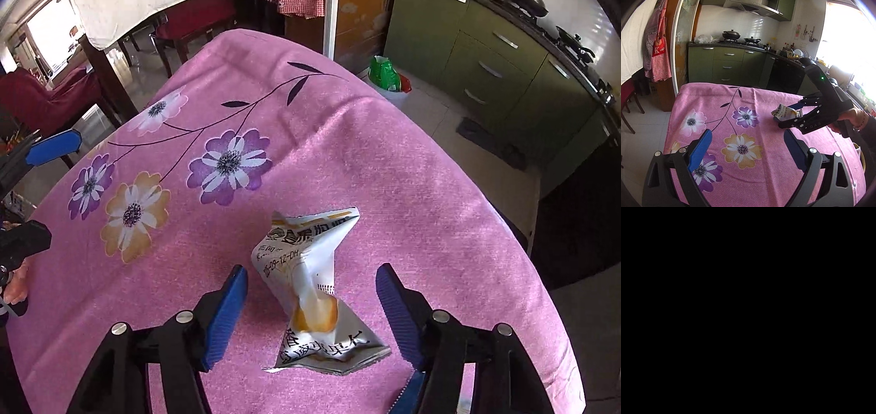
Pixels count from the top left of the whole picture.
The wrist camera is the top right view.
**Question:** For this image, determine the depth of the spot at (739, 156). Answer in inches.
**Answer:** Estimated at 5.9 inches.

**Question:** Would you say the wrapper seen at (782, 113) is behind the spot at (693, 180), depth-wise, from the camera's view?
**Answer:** Yes

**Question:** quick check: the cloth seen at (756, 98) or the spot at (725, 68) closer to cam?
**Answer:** Pretty sure it's the cloth seen at (756, 98).

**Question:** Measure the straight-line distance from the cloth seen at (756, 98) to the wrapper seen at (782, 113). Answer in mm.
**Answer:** It's about 88 millimeters.

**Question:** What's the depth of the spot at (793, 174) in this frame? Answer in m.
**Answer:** I'd say 0.129 meters.

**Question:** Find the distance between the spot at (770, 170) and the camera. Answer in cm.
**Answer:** The depth is 13.6 centimeters.

